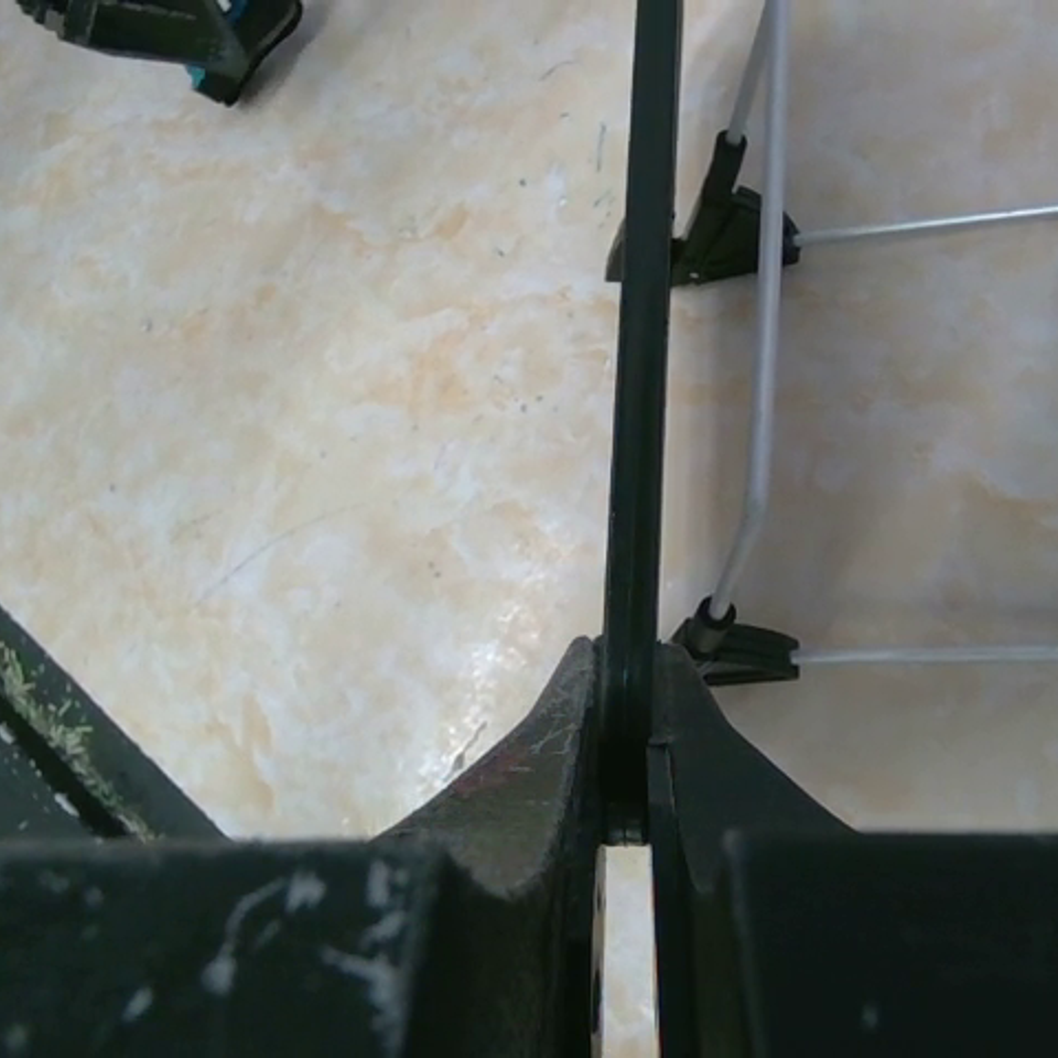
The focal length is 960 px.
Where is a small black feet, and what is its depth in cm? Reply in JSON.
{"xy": [743, 655], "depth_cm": 31.0}
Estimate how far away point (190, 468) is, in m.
0.461
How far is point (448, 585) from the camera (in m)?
0.381
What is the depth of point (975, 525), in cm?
30.4
